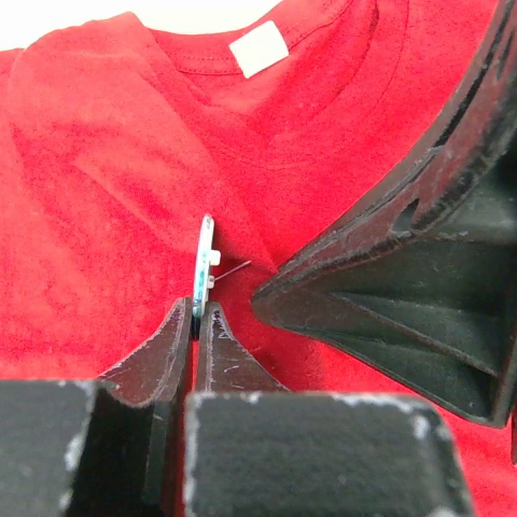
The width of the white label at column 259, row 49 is 2.9 centimetres.
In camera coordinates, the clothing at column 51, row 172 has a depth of 21.9 centimetres.
